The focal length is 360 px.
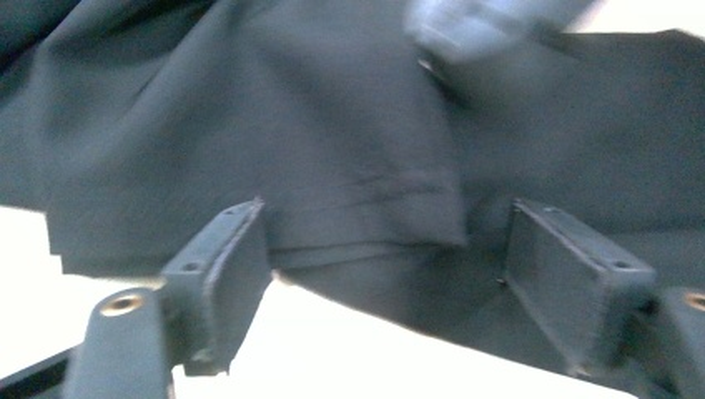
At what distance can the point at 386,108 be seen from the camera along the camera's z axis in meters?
0.11

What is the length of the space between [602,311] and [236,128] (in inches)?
4.02

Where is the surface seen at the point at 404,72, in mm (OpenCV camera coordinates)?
(16, -39, 109)

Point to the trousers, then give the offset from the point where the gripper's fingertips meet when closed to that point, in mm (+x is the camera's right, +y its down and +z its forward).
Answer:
(366, 241), offset (-6, 4, -14)

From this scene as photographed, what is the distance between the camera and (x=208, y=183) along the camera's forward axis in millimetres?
105

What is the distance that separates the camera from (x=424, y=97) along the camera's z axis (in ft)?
0.35

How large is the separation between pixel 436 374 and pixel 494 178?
61 millimetres

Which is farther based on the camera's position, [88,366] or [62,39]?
[62,39]

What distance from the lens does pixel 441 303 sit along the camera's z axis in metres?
0.10

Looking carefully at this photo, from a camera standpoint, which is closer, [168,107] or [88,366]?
[88,366]

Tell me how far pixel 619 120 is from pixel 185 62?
14.5cm

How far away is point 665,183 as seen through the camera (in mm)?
115

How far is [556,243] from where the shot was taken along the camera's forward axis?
7.4cm

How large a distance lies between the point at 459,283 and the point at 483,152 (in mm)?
42

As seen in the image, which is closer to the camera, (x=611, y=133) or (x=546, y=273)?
(x=546, y=273)

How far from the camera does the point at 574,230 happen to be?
75 millimetres

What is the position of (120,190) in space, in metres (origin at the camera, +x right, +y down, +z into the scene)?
(-0.065, -0.003, 0.100)

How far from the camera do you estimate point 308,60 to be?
115mm
